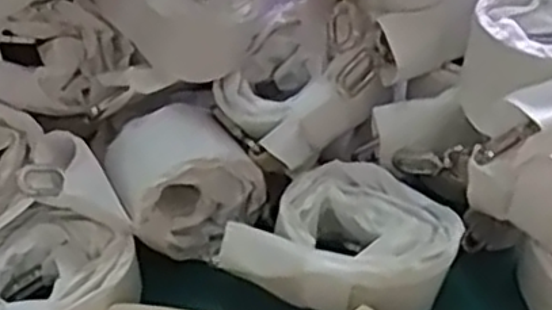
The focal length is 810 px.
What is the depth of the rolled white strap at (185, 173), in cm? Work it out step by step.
Endpoints: (118, 131), (219, 245)
Physical span ≈ 8.3 cm
Apparent span = sqrt((219 - 118)^2 + (245 - 131)^2) = 152 px
Depth = focal length * physical span / apparent span = 810 * 8.3 / 152 = 44.2 cm
